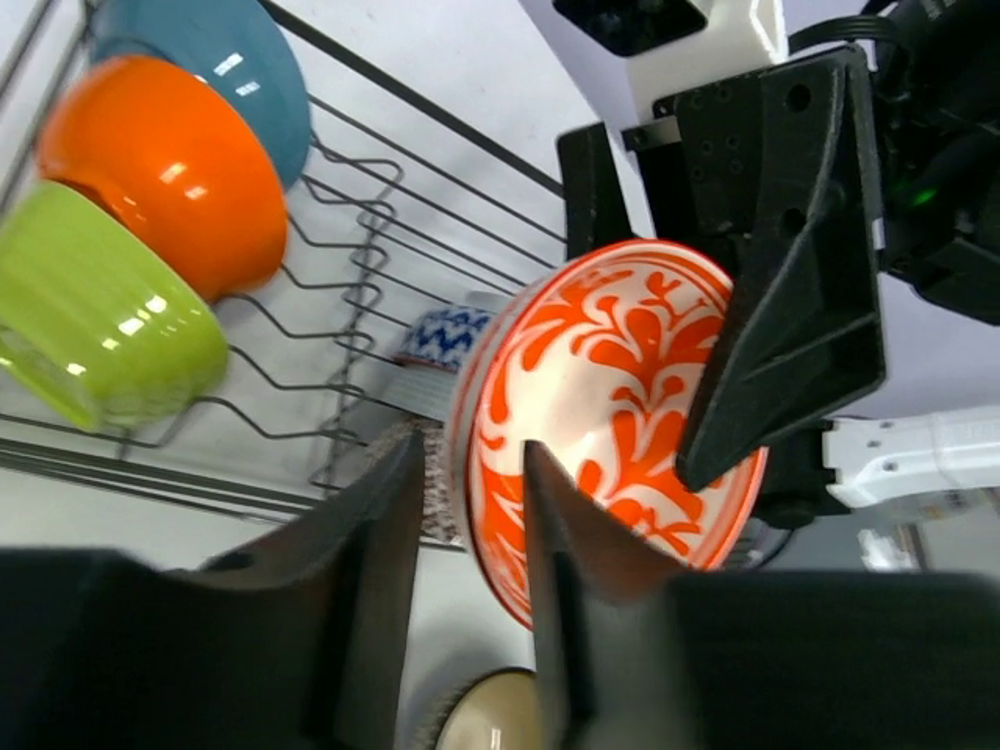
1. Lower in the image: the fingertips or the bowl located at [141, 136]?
The fingertips.
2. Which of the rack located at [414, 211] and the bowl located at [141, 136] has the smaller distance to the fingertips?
The bowl.
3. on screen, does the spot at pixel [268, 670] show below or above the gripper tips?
Below.
